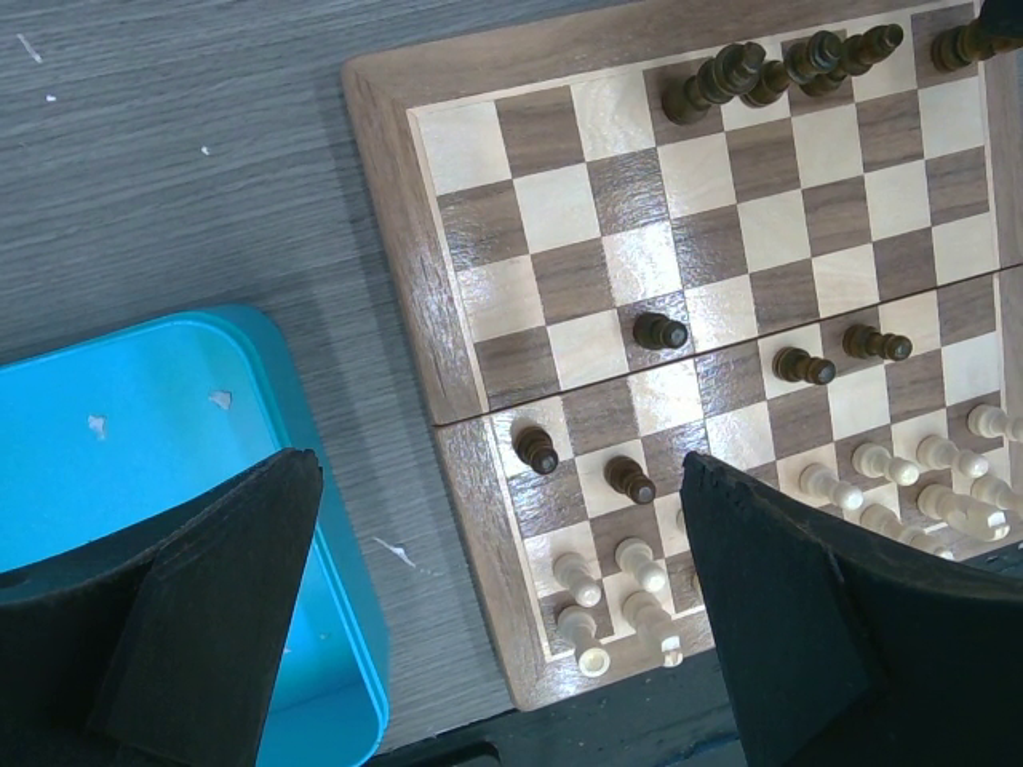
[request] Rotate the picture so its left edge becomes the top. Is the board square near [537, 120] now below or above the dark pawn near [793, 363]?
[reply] Above
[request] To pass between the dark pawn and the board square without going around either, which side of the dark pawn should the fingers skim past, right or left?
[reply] Left
